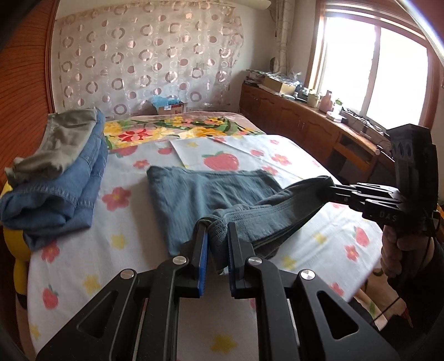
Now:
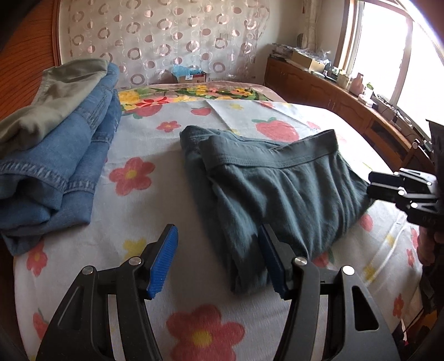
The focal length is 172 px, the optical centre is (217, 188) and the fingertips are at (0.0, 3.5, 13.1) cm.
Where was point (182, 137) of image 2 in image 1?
[148, 173]
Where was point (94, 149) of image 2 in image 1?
[92, 181]
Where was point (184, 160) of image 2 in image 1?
[149, 189]
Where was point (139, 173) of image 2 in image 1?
[121, 197]
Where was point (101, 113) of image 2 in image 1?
[95, 155]
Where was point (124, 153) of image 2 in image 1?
[111, 183]
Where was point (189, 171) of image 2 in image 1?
[153, 196]
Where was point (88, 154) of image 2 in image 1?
[88, 184]
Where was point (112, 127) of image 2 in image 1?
[102, 164]
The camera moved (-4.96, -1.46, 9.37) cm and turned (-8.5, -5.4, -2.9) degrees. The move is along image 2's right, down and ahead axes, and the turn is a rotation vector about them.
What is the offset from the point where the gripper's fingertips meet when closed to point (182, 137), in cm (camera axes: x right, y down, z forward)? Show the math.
Match in image 1: (148, 173)
Lens distortion: too large to triangulate
Estimated depth: about 18.2 cm
Right of the camera: about -3.9 cm
Down from the camera: about -5.6 cm
From the fingertips = (right, down, depth) - fingertips = (-3.9, -5.6, 18.2) - (0.0, 3.5, 13.1) = (-3.9, -9.1, 5.1) cm
Is that point where the fingertips would close? no
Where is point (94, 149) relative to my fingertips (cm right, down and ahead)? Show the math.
Match in image 1: (92, 181)
Lens distortion: too large to triangulate
Estimated depth: about 14.8 cm
Right of the camera: about -13.4 cm
Down from the camera: about -4.2 cm
From the fingertips = (right, down, depth) - fingertips = (-13.4, -4.2, 14.8) - (0.0, 3.5, 13.1) = (-13.4, -7.7, 1.7) cm
Is that point where the fingertips would close? no
